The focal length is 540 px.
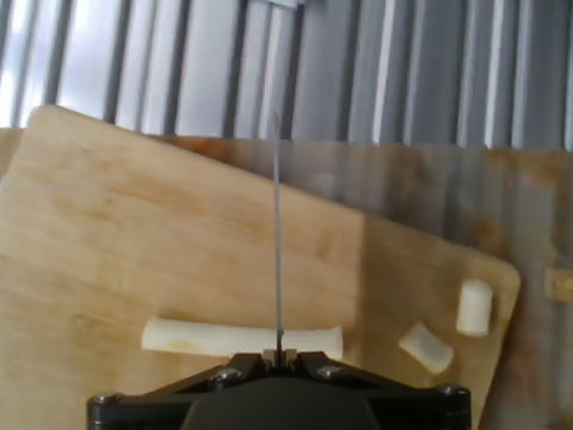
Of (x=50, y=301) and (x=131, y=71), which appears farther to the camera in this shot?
(x=131, y=71)

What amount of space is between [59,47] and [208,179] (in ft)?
0.47

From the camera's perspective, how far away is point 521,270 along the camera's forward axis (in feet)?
1.21

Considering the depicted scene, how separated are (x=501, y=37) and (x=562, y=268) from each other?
16.7 cm

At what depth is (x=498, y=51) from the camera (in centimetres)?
38.3

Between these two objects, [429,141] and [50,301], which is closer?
[50,301]

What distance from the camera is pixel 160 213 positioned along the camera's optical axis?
35.2 cm

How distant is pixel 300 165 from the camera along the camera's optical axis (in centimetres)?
37.3

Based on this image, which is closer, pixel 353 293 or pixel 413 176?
pixel 353 293

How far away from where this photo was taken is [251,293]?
0.35m

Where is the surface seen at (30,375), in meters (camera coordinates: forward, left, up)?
(0.343, 0.161, -0.101)

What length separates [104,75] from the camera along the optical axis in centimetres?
37.7

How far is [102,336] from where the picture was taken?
34.6 cm

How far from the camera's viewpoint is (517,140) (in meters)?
0.38

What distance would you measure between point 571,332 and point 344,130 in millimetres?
207

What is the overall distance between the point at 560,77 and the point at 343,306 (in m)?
0.23

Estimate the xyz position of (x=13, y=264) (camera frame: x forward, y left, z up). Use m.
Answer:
(0.348, 0.174, -0.032)

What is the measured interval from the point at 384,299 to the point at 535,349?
0.11m

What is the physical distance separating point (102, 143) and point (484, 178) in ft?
0.85

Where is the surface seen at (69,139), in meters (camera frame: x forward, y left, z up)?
(0.354, 0.142, 0.050)

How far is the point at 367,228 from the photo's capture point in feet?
1.16
